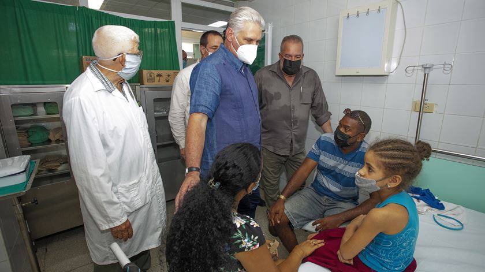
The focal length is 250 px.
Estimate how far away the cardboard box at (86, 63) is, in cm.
236.7
